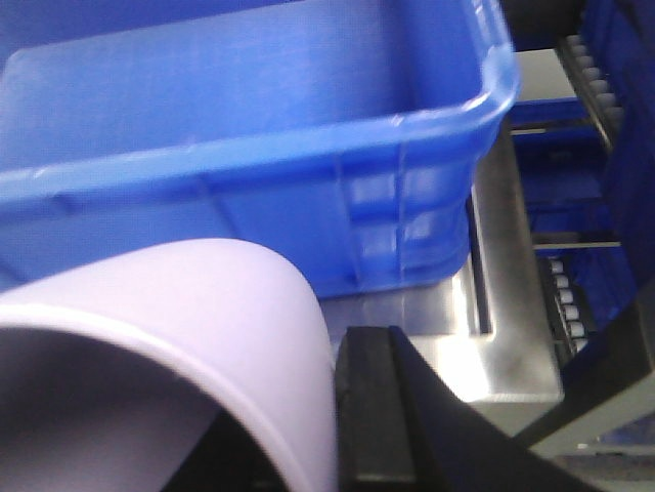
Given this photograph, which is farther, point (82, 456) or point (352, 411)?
point (82, 456)

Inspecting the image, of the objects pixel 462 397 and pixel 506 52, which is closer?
pixel 506 52

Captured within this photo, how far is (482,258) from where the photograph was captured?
0.34 metres

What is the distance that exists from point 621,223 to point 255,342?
56.4 cm

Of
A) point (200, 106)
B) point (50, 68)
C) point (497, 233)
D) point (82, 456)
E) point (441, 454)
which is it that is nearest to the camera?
point (441, 454)

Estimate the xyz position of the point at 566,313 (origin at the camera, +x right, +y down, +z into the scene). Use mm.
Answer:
(428, 148, 928)

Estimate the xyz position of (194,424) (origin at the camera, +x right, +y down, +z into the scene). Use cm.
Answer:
(-3.8, 5.5, 14.6)

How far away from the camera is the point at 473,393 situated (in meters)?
0.30

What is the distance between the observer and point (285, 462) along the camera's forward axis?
0.07 metres

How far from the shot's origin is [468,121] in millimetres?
210

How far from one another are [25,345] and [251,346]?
63 millimetres

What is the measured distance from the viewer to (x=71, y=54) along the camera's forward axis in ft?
1.71

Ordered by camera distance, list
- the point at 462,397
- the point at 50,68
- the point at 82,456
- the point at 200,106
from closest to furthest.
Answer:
the point at 82,456
the point at 462,397
the point at 200,106
the point at 50,68

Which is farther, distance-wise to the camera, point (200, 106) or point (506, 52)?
point (200, 106)

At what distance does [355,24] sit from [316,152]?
31.5 cm

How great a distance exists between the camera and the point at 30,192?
0.737ft

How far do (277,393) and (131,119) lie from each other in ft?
1.45

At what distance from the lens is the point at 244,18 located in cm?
51.0

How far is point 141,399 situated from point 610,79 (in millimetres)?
827

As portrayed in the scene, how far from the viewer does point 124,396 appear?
0.13 m

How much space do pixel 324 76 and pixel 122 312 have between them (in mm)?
412

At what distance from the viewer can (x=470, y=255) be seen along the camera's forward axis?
1.142ft

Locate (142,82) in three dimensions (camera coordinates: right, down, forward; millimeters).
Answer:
(-178, -142, 486)
